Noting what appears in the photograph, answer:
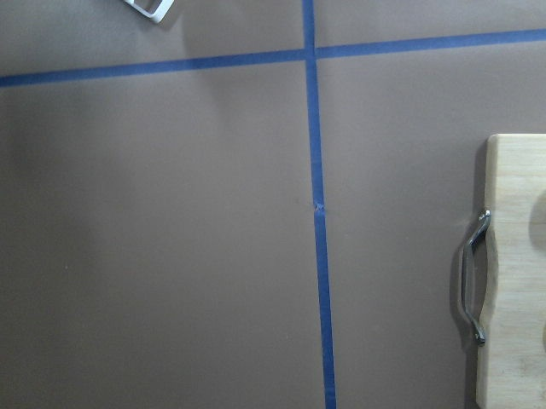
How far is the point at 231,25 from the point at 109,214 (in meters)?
0.20

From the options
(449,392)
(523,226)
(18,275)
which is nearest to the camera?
(523,226)

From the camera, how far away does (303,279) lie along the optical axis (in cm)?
36.0

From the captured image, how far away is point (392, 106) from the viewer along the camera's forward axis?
1.136ft

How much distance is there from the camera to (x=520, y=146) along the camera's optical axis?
327mm

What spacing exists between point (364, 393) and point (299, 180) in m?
0.20

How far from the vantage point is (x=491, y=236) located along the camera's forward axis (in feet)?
1.10

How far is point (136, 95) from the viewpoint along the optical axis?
0.36 meters

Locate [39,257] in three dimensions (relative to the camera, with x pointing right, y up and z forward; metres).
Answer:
(-0.222, -0.048, 0.376)

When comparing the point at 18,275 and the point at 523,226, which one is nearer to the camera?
the point at 523,226

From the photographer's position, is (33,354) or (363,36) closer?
(363,36)

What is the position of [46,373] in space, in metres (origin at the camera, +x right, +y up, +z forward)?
(-0.219, -0.161, 0.381)

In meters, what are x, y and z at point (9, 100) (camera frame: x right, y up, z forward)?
(-0.247, 0.099, 0.369)

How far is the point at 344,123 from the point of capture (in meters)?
0.35

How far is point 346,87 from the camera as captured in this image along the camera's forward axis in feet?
1.14

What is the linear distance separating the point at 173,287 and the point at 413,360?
22.8cm

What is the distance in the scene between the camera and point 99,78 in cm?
36.3

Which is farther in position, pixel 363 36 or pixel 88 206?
pixel 88 206

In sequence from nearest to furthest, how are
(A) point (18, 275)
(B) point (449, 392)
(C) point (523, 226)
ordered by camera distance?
1. (C) point (523, 226)
2. (B) point (449, 392)
3. (A) point (18, 275)

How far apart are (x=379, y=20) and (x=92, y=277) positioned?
349 mm

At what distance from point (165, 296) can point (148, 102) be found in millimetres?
180

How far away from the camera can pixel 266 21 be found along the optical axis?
0.35 metres

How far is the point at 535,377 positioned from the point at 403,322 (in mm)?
116
